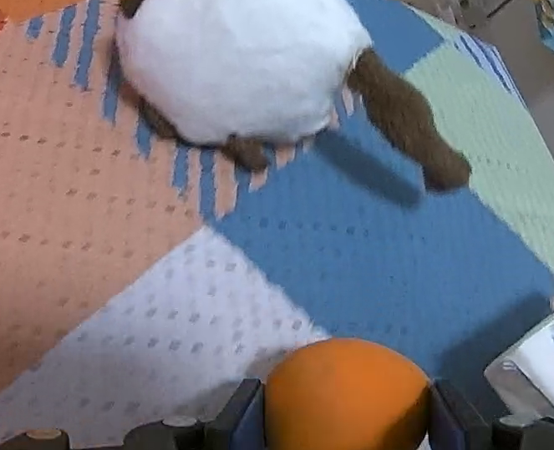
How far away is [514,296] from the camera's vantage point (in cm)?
24.5

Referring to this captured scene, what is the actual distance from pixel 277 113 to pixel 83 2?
0.11 m

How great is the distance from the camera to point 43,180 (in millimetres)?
190

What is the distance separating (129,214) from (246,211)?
0.04 meters

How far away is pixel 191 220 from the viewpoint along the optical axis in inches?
8.07

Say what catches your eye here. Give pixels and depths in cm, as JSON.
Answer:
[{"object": "orange ball", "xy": [346, 412], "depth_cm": 13.7}, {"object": "patchwork cloth", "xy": [18, 202], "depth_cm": 18.1}]

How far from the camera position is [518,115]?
351mm

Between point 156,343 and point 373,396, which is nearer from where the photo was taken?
point 373,396

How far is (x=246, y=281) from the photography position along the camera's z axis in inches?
7.80

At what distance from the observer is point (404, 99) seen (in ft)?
0.66

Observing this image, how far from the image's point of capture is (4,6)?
23.0 centimetres

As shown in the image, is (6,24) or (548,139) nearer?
(6,24)

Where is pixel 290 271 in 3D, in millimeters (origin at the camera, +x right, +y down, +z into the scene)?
(4, 15, 207)

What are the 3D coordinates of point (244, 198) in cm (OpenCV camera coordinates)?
(-1.1, -0.9, 22.0)

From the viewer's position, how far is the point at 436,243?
0.804ft

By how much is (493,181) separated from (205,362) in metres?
0.18

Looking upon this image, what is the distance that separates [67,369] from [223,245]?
0.224 ft

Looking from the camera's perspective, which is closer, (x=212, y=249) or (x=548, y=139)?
(x=212, y=249)
